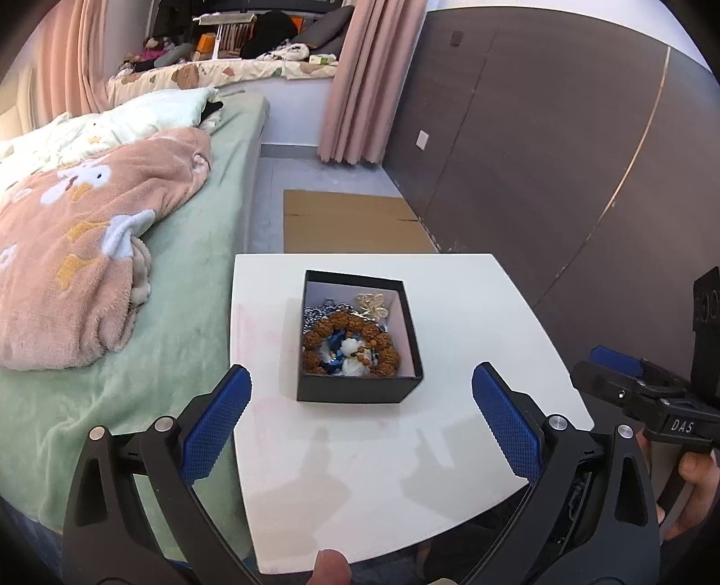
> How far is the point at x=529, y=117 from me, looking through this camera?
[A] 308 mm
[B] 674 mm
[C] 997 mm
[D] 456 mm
[B] 674 mm
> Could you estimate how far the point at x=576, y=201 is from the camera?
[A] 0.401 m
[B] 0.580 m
[B] 0.580 m
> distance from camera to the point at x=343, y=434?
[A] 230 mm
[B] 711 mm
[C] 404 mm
[A] 230 mm
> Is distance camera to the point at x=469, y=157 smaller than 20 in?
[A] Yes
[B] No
[B] No
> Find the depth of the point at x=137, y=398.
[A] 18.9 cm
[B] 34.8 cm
[A] 18.9 cm
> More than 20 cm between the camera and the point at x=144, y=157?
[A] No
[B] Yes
[B] Yes
